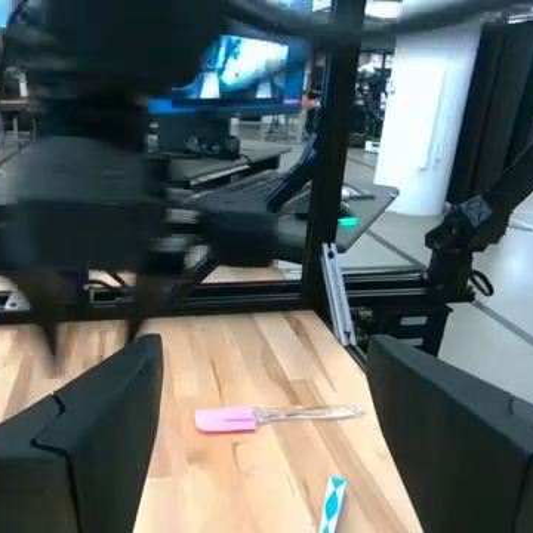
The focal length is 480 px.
Wrist camera up/down from the gripper axis toward the small pink spatula located at 230,419: down
jaw tips to the small pink spatula located at 230,419 forward along the gripper's axis: 30.7 centimetres
the small pink spatula located at 230,419 sideways distance from gripper: left 0.5 centimetres
